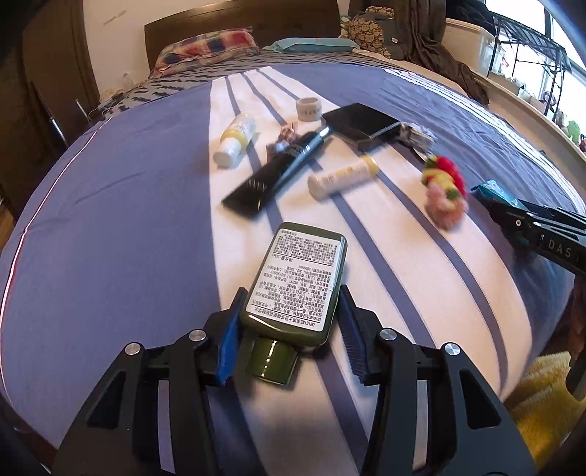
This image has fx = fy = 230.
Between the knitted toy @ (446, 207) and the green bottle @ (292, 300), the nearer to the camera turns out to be the green bottle.
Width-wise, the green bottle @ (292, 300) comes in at 3.8 centimetres.
